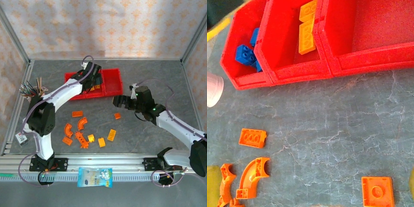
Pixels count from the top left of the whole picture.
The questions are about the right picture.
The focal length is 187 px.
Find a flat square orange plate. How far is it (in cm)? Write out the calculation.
Location: (378, 192)
Edge pixels: (362, 193), (393, 193)
Span in the image = 393 - 362 = 31 px
True span: about 3.3 cm
Depth = focal length * true span / span in the image = 187 * 3.3 / 31 = 19.9 cm
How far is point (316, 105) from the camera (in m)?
0.303
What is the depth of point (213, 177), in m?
0.085
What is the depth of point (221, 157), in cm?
41.5
